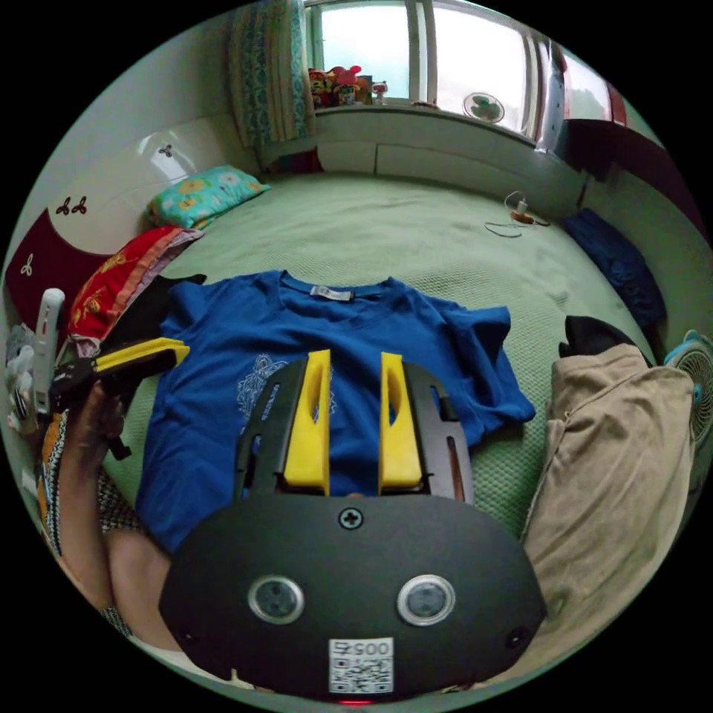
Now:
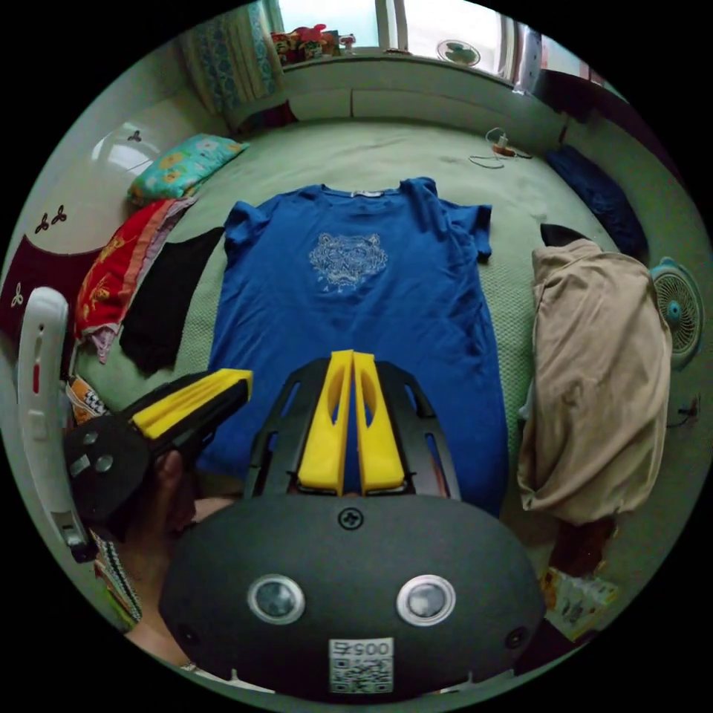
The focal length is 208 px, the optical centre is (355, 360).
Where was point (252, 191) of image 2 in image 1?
[250, 239]
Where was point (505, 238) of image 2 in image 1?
[518, 327]
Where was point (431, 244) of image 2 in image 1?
[419, 337]
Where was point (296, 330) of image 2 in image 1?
[228, 426]
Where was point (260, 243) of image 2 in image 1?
[227, 305]
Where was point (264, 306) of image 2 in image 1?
[206, 385]
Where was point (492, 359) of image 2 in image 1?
hidden
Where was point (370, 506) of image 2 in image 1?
on the gripper
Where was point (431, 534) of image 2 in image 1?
on the gripper
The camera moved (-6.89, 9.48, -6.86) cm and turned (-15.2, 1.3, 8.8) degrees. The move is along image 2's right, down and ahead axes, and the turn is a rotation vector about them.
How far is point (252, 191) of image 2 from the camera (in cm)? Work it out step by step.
Match in image 1: (250, 239)
Lens distortion: too large to triangulate
Depth: about 47.2 cm
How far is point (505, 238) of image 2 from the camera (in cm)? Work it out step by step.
Match in image 1: (518, 327)
Lens distortion: too large to triangulate
Depth: about 33.5 cm
